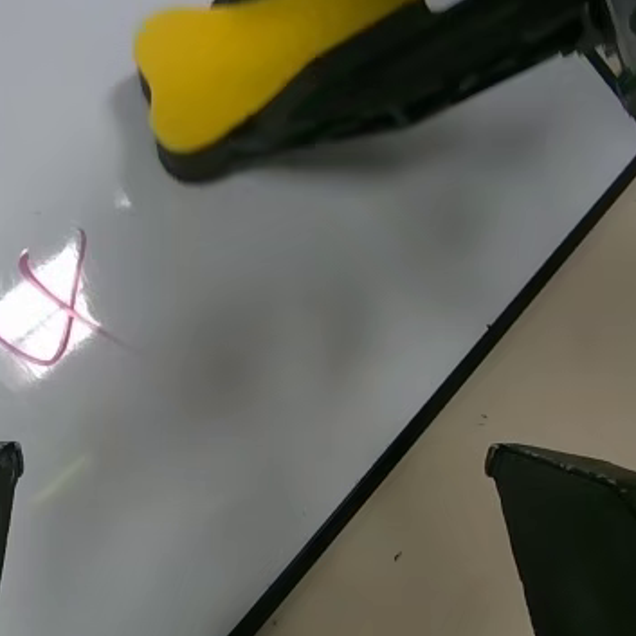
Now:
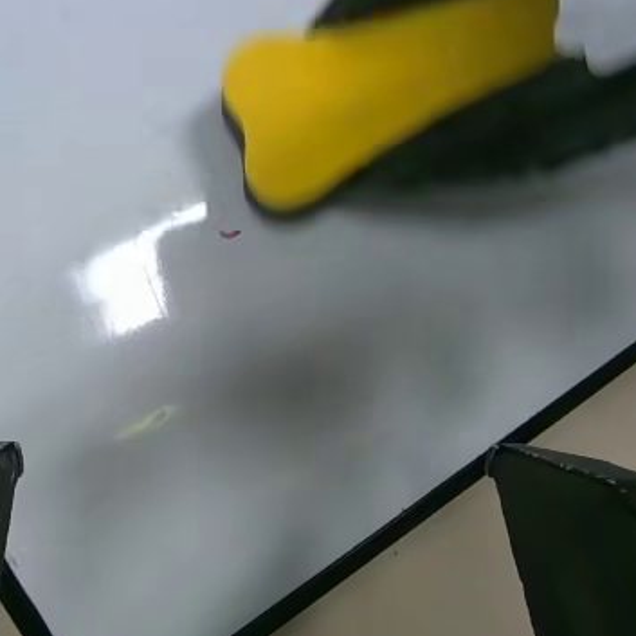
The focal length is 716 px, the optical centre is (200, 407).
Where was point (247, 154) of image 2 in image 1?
moved
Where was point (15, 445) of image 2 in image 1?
on the gripper
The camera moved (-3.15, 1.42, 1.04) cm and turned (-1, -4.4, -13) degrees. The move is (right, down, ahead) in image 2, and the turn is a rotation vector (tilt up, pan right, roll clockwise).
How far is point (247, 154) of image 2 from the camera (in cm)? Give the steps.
In image 1: it moved, so can't triangulate
Estimated depth: about 14.5 cm
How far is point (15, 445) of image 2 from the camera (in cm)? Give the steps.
In image 1: it moves with the camera, so can't triangulate
Estimated depth: about 10.6 cm
